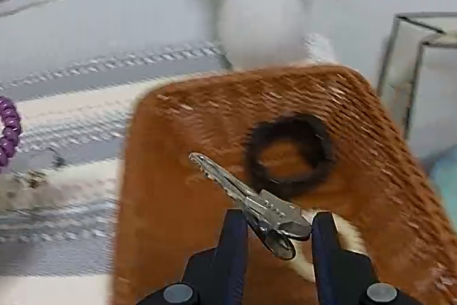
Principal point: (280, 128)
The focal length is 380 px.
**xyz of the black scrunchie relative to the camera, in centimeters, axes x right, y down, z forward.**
1.6, 0.2, 29.2

